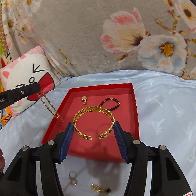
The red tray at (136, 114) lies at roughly 216 mm from the camera.
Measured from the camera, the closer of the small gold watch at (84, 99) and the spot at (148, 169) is the spot at (148, 169).
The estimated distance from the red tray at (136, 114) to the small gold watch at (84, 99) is 199 mm.
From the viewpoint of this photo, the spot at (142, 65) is 355 mm away.
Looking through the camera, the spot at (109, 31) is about 279 mm away.
